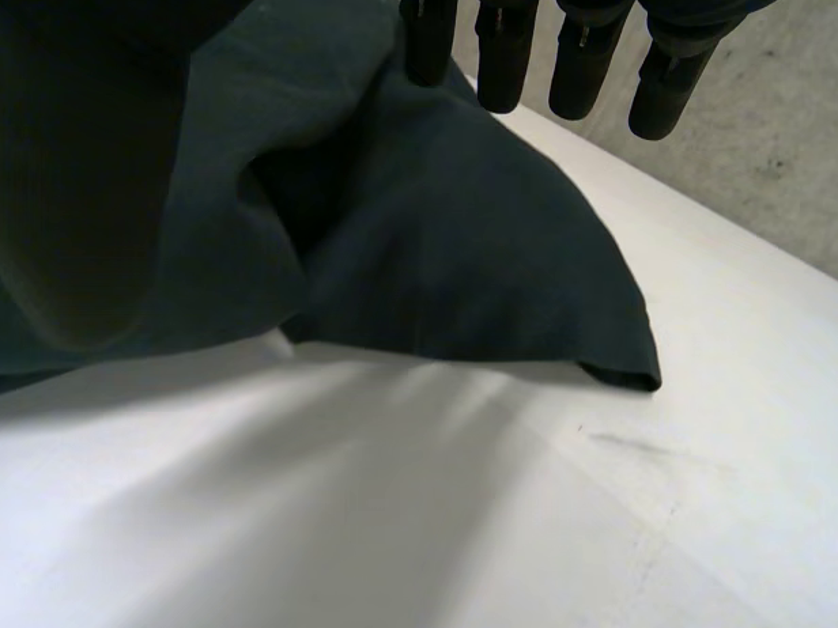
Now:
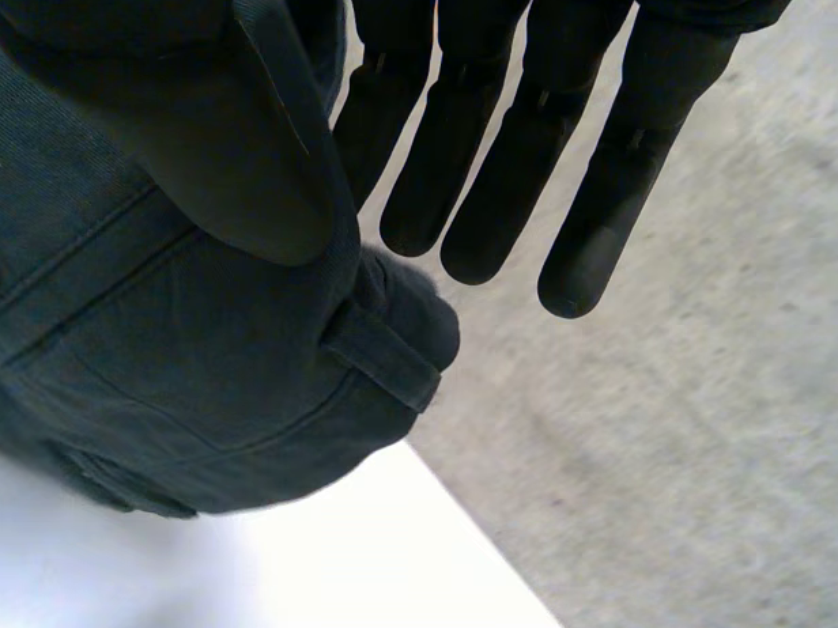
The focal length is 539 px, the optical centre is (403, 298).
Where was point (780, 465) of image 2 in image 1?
out of view
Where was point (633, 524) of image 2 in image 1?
out of view
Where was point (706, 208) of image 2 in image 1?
out of view
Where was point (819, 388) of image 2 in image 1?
out of view
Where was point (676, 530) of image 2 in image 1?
out of view
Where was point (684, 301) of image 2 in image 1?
out of view
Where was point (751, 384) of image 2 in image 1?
out of view
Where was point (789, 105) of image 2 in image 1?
out of view
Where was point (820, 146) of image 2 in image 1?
out of view
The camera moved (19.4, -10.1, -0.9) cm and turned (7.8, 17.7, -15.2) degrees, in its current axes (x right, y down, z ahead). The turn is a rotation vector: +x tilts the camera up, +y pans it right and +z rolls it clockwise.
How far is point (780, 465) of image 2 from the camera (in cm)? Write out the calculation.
Same point in image 1: out of view, so can't triangulate
Depth by eye ≈ 54.9 cm
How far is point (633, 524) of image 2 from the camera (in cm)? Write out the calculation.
Same point in image 1: out of view, so can't triangulate
Depth by eye ≈ 62.3 cm
